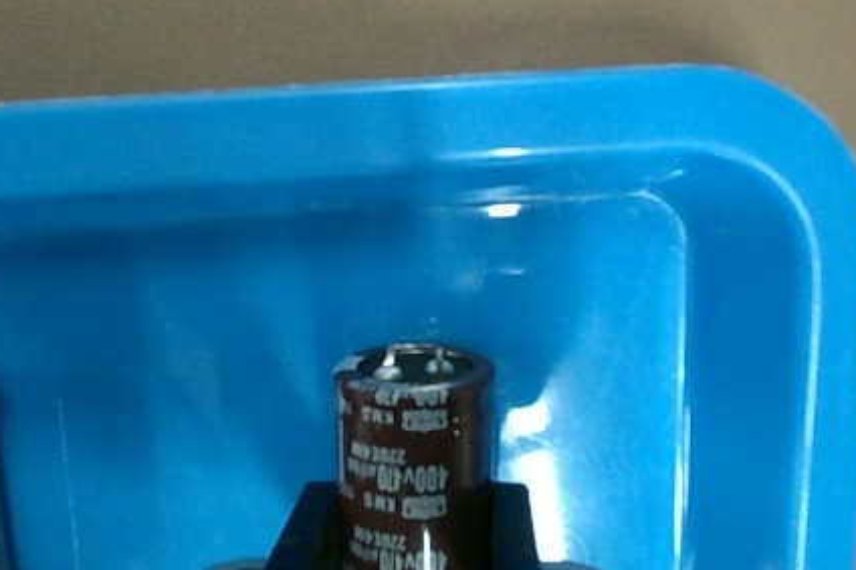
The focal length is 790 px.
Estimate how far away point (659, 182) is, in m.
0.150
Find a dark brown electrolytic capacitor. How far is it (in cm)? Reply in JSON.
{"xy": [412, 419], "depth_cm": 13.1}
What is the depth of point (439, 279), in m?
0.157
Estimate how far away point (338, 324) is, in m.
0.157
